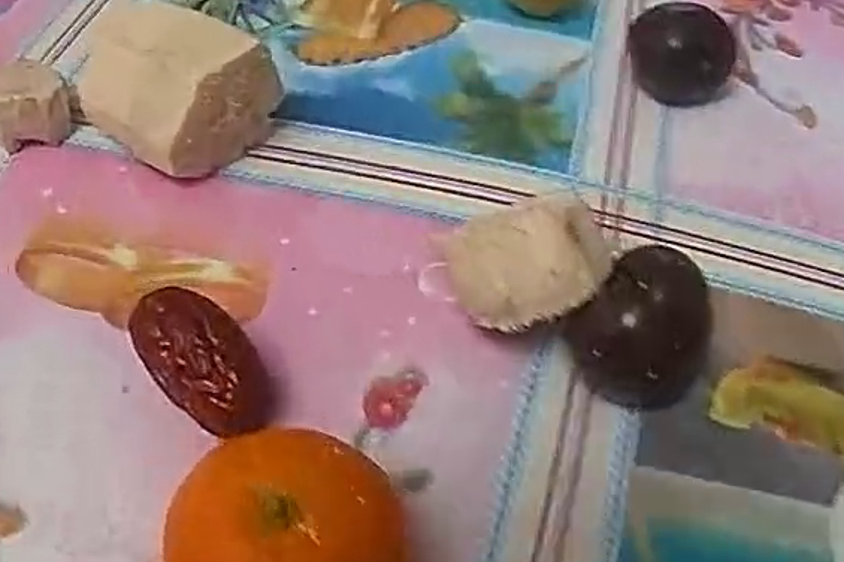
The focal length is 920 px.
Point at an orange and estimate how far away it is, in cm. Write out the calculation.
Position in the image: (283, 529)
Opposite edges: (163, 546), (407, 546)
Apparent size = 407 − 163 = 244 px
True size ≈ 3.4 cm
Depth = focal length × true size / apparent size = 920 × 3.4 / 244 = 12.8 cm
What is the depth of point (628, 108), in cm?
20.8
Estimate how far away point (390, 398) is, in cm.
16.5
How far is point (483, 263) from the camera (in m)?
0.156
